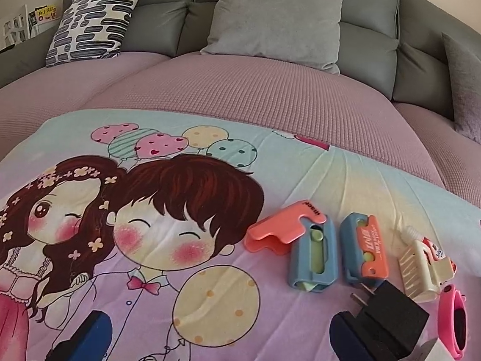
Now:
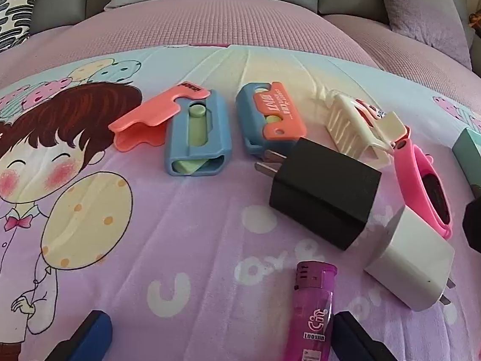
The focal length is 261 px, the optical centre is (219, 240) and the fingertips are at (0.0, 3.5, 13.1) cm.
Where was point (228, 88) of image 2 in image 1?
[333, 207]
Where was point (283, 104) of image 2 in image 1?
[376, 242]
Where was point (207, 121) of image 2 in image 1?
[324, 249]
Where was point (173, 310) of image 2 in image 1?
out of view
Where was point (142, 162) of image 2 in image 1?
[267, 267]
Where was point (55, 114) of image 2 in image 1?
[179, 182]
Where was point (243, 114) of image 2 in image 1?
[346, 243]
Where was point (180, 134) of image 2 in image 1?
[305, 257]
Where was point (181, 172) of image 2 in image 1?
[300, 287]
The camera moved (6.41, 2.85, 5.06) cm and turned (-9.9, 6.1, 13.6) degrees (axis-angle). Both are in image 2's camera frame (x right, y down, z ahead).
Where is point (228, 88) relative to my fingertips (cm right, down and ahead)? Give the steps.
In image 1: (333, 207)
Lens distortion: too large to triangulate
Depth by eye ≈ 18.8 cm
Right of the camera ≈ 0.8 cm
Down from the camera ≈ -12.4 cm
Offset = (right, down, depth) - fingertips = (0.8, -12.4, 18.8) - (0.0, 3.5, 13.1) = (0.8, -15.9, 5.7) cm
Between the fingers? no
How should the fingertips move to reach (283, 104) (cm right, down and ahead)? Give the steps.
In image 1: (376, 242)
Lens distortion: too large to triangulate
Depth by eye ≈ 15.2 cm
Right of the camera ≈ 4.3 cm
Down from the camera ≈ -9.0 cm
Offset = (right, down, depth) - fingertips = (4.3, -9.0, 15.2) - (0.0, 3.5, 13.1) = (4.3, -12.5, 2.1) cm
Between the fingers? no
